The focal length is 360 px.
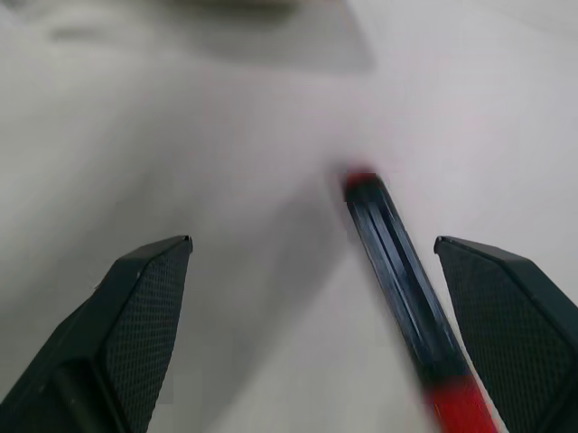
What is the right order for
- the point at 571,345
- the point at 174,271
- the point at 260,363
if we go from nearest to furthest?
the point at 571,345, the point at 174,271, the point at 260,363

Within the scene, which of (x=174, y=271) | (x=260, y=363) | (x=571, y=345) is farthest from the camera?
(x=260, y=363)

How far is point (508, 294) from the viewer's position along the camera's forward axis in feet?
0.230

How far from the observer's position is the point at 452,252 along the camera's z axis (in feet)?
0.310

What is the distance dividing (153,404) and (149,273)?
0.089 ft

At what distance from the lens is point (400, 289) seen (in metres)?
0.154

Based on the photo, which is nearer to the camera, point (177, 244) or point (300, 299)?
point (177, 244)

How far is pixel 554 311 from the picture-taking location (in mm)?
61

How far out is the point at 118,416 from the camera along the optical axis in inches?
2.38

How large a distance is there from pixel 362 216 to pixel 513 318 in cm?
10.1

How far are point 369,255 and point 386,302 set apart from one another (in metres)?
0.023

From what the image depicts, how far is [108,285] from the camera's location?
67 mm

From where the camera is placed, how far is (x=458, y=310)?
0.091 meters

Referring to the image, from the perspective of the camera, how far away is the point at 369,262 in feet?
0.567

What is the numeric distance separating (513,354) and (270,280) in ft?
0.345

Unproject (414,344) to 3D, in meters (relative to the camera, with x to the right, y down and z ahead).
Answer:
(0.055, 0.054, 0.150)

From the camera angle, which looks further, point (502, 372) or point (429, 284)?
point (429, 284)

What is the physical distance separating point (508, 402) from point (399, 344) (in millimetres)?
90

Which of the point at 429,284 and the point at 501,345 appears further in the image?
the point at 429,284

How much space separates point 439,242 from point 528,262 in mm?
30

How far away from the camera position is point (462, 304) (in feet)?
0.291

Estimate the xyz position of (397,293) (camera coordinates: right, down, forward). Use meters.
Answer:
(0.049, 0.033, 0.154)

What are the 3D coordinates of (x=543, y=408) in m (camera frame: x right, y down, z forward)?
(0.045, 0.033, 0.061)
